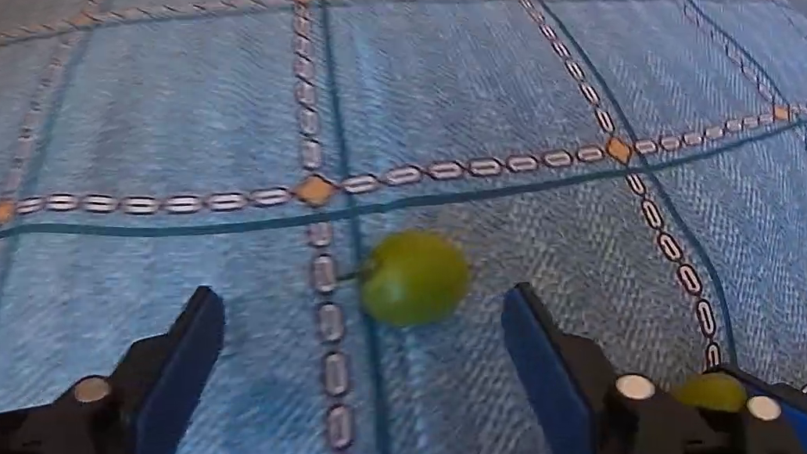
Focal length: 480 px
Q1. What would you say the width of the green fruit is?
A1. The green fruit: about 32 millimetres.

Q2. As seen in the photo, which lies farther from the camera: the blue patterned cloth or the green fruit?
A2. It's the blue patterned cloth.

